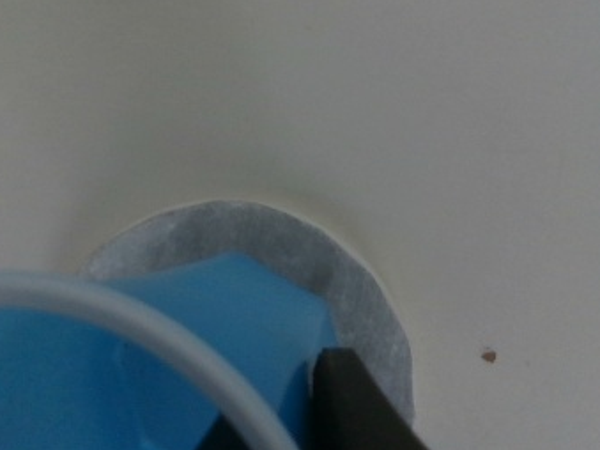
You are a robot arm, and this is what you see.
1. what depth is the surface at (x=356, y=54) at
(A) 288 mm
(B) 452 mm
(C) 117 mm
(D) 184 mm
(D) 184 mm
2. The surface at (x=94, y=77) — depth?
(A) 67 mm
(B) 188 mm
(C) 112 mm
(B) 188 mm
3. Tell me the distance from the viewpoint to the surface at (x=94, y=440).
(A) 77 mm
(B) 597 mm
(C) 152 mm
(D) 302 mm
(C) 152 mm
4. Kindly provide the distance between the surface at (x=154, y=294) and the surface at (x=356, y=54).
(A) 72 mm
(B) 133 mm
(A) 72 mm
5. Does the surface at (x=154, y=294) sit beyond the 380 mm mark from the camera?
(A) Yes
(B) No
(B) No
